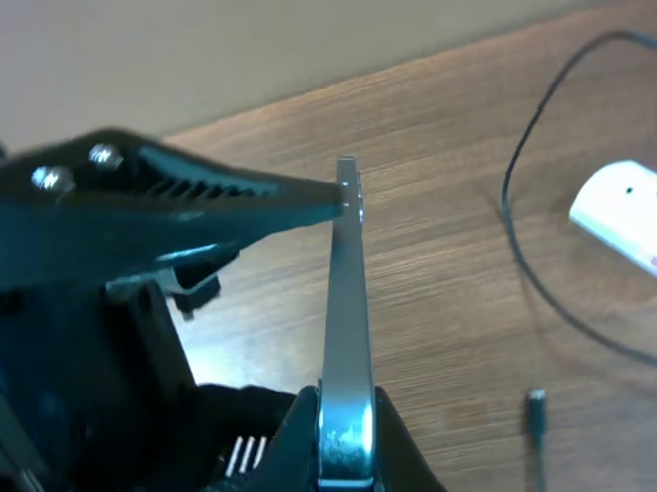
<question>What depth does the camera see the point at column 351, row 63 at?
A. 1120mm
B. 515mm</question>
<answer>B</answer>
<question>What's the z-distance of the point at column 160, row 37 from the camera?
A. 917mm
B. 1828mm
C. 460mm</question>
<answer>C</answer>
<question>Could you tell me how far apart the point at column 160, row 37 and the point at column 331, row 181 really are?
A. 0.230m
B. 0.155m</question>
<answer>A</answer>
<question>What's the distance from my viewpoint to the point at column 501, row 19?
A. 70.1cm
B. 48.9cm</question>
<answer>B</answer>
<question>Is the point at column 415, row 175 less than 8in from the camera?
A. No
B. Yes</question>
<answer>A</answer>
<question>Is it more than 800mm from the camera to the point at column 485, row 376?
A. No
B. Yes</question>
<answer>A</answer>
